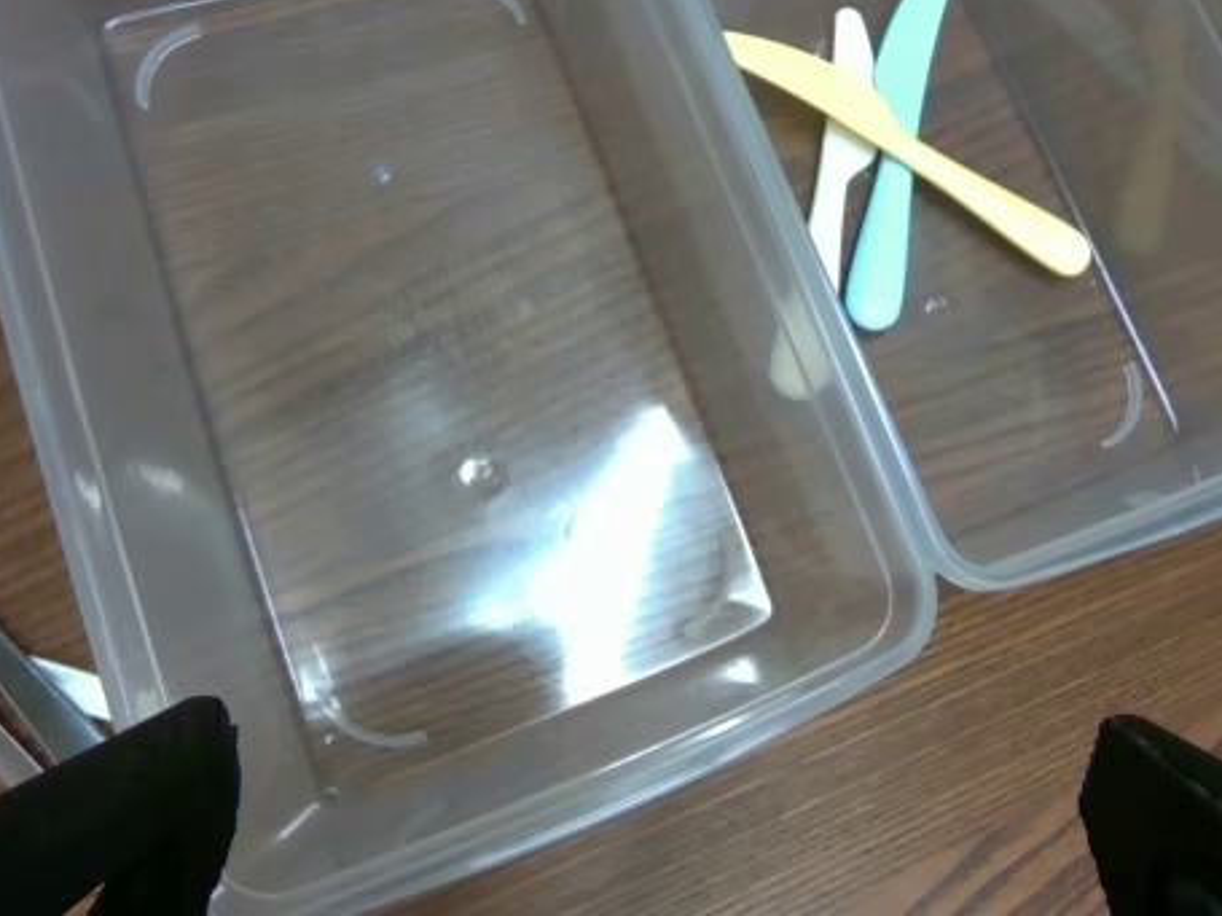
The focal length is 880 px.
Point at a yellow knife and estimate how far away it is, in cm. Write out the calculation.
Pixel: (809, 79)
Edge pixels: (739, 33), (1090, 262)
Size in pixels = √((1090 − 739)² + (262 − 33)²) = 419 px
Real size ≈ 16.7 cm
Depth = focal length × real size / size in pixels = 880 × 16.7 / 419 = 35.1 cm
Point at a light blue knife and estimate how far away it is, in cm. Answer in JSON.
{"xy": [917, 25], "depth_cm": 36.6}
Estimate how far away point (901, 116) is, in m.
0.354
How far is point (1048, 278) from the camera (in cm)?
35.9
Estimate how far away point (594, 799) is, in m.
0.192
